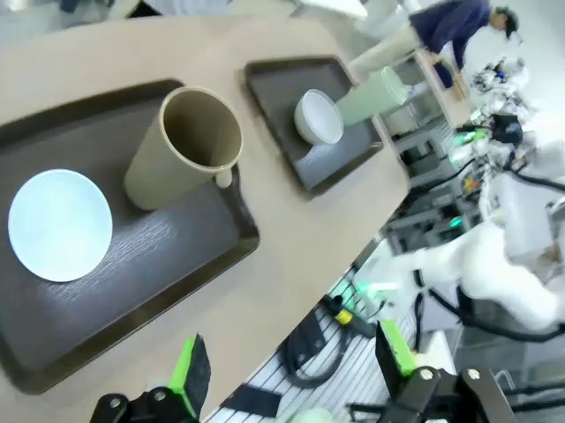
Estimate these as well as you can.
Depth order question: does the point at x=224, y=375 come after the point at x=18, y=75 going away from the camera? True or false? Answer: True.
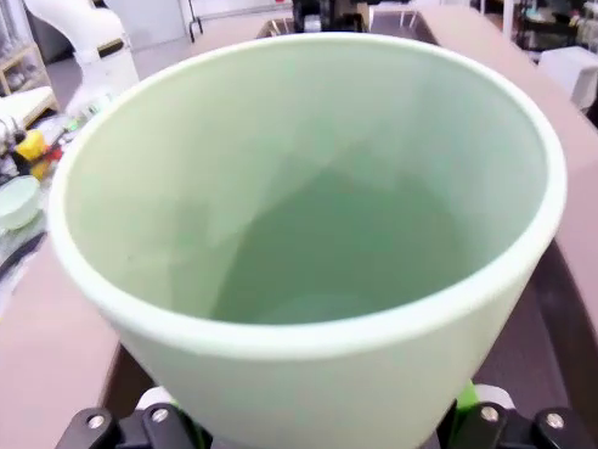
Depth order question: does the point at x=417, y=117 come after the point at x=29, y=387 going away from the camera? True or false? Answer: False.
